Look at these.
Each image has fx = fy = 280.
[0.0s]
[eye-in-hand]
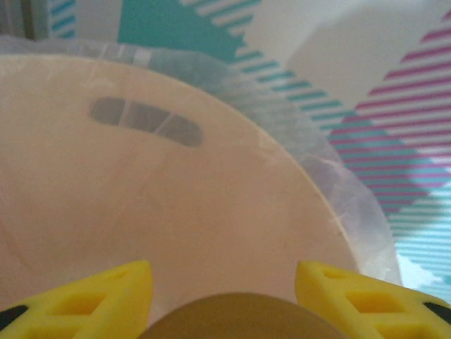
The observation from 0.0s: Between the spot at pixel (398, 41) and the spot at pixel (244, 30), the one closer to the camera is the spot at pixel (398, 41).
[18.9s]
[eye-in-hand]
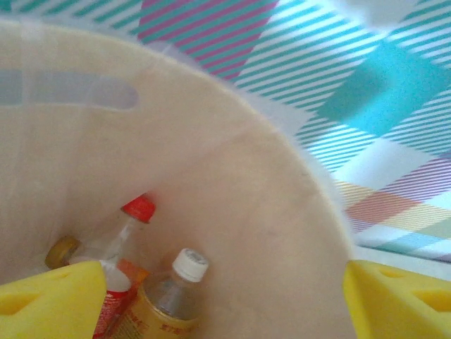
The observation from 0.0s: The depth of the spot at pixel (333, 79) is 17.7 centimetres.
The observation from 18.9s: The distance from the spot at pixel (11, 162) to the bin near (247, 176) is 16.0 centimetres.
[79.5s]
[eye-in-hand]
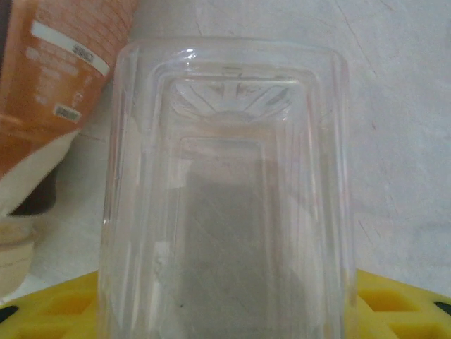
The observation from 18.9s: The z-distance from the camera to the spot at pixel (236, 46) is 21.7 centimetres.
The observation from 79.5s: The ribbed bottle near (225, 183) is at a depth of 11.1 centimetres.
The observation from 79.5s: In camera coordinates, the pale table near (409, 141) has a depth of 11.6 centimetres.
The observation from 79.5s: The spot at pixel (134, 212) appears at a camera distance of 10.8 centimetres.
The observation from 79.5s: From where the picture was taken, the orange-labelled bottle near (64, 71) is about 7.5 centimetres away.
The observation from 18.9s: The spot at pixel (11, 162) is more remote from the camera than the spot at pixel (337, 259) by 4.2 centimetres.
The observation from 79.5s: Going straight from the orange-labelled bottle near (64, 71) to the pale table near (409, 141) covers 13.1 centimetres.
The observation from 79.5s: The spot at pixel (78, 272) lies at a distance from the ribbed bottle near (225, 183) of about 6.5 centimetres.
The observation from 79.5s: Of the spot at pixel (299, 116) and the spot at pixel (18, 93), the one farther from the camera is the spot at pixel (299, 116).
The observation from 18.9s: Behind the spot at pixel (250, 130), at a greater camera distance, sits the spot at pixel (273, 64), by 6.2 centimetres.
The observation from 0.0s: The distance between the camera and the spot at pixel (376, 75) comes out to 16.7 centimetres.
